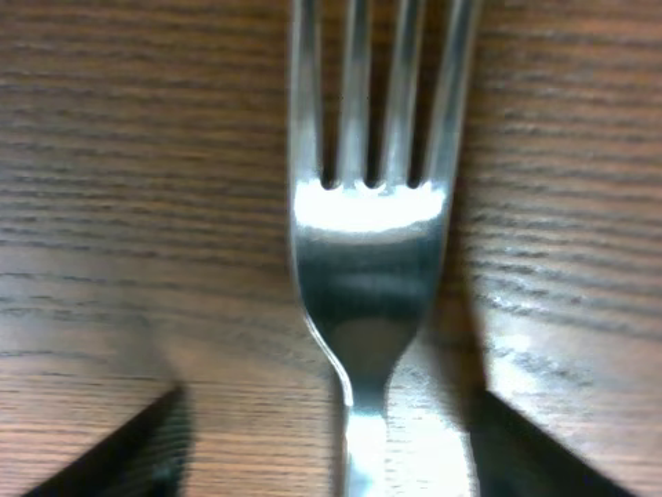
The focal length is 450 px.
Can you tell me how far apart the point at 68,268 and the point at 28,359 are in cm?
2.5

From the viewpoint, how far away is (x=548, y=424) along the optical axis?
0.098 meters

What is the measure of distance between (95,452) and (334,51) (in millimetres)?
69

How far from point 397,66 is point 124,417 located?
0.296 feet

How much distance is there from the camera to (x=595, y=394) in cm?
9.4

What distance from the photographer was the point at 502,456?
0.076 m

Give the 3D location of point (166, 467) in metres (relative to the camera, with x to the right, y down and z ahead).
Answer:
(-0.030, 0.040, 0.081)

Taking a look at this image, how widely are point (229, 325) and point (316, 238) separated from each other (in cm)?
2.7

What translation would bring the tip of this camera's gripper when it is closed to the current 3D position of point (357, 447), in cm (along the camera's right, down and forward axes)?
(0.7, 0.8, 0.1)

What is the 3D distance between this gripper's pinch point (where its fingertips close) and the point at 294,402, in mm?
6

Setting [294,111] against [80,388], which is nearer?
[294,111]

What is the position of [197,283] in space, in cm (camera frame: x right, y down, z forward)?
(-2.5, 0.7, 8.3)

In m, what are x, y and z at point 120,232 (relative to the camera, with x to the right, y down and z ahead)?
(-0.038, -0.003, 0.079)

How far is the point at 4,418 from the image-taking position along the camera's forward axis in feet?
0.321

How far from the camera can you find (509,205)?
77mm

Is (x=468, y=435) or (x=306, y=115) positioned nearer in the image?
(x=306, y=115)

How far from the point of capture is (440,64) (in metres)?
0.066

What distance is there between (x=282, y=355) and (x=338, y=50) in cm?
5.7

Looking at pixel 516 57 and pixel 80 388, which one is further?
pixel 80 388

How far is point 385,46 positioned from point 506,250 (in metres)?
0.041

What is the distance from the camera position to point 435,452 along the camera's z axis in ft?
0.333

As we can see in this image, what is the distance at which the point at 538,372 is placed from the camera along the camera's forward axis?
0.302 ft

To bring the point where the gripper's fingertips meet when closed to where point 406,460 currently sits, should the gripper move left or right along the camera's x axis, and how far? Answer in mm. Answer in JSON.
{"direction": "right", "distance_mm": 19}

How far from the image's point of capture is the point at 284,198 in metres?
0.076
